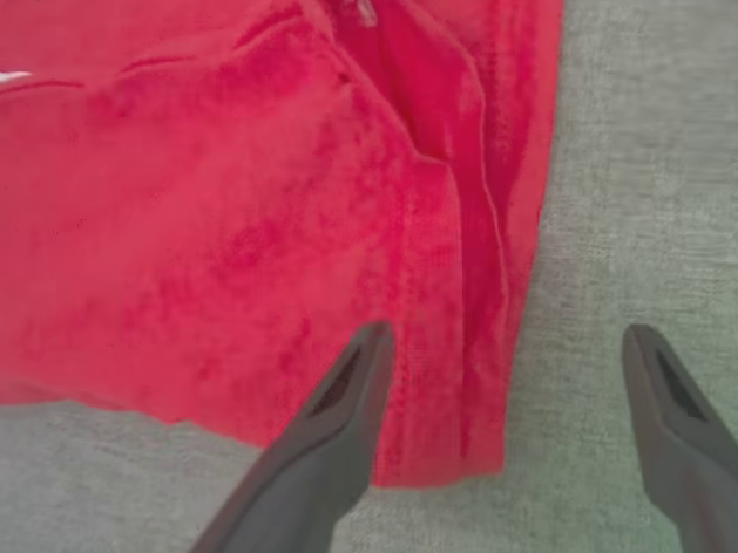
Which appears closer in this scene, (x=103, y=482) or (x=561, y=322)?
(x=561, y=322)

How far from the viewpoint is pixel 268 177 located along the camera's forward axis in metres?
0.142

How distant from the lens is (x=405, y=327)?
128 millimetres

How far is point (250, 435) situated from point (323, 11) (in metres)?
0.098

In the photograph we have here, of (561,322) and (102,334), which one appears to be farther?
(102,334)

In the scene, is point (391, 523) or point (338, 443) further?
point (391, 523)

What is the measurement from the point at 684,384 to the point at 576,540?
0.056 m

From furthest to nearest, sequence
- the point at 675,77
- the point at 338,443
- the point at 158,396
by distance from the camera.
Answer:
1. the point at 158,396
2. the point at 675,77
3. the point at 338,443

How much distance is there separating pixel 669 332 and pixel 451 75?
73mm

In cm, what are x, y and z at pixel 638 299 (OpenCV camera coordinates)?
(5.7, 0.5, 11.7)

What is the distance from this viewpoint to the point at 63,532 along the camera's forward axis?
0.573 ft

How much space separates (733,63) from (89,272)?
0.535 ft

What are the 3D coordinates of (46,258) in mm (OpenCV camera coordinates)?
(-82, -5, 171)

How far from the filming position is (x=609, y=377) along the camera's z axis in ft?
0.388

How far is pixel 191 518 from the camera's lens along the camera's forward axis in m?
0.158

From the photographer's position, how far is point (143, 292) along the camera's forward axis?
0.512ft

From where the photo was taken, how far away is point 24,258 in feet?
0.570

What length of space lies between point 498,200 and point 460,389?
4.2 cm

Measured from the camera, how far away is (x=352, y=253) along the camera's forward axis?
0.444 ft

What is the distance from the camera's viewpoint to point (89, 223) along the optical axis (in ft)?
0.547

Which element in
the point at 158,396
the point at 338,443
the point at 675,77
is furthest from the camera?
the point at 158,396

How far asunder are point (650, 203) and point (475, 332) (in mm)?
47

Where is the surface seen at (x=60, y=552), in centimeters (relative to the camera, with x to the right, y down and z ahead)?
(-7.9, 7.2, 17.5)
